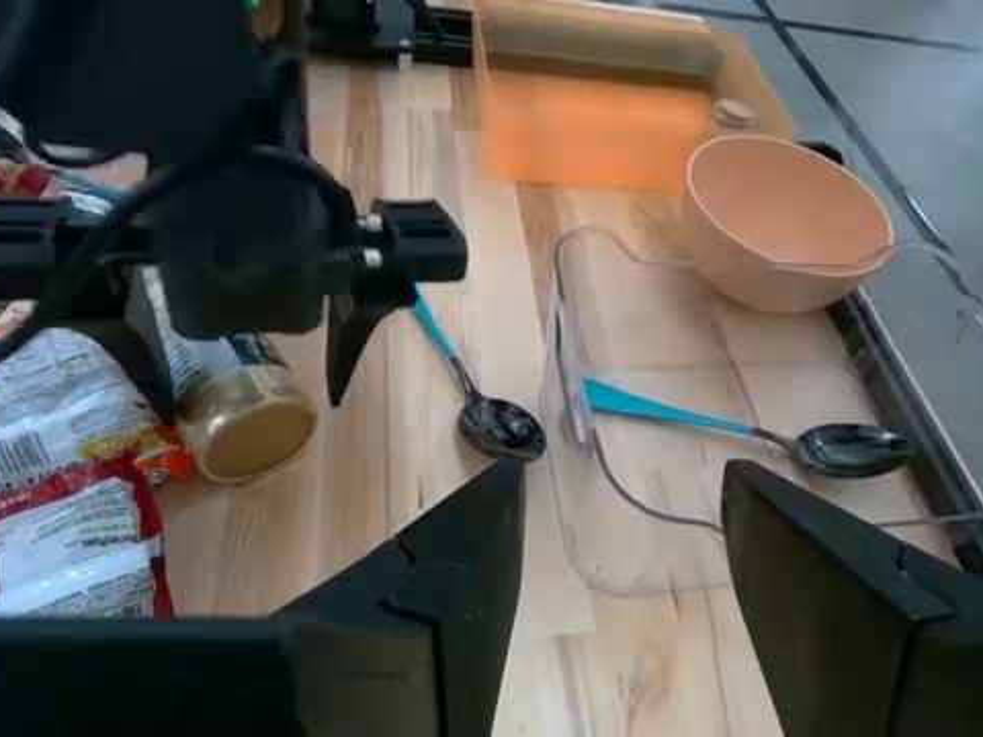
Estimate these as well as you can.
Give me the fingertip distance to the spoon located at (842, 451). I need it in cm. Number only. 32.3
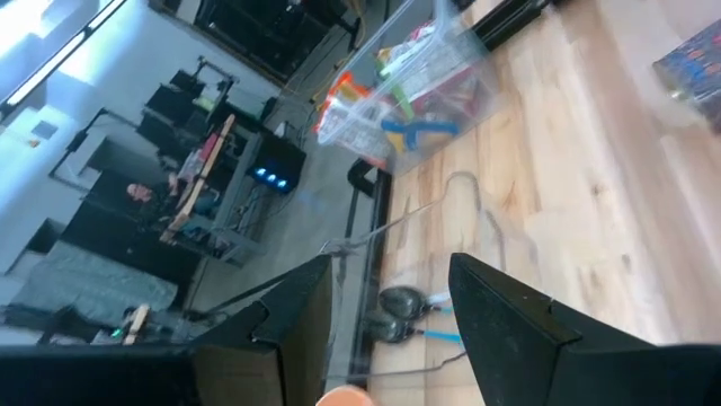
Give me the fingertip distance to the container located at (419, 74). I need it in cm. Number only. 41.6
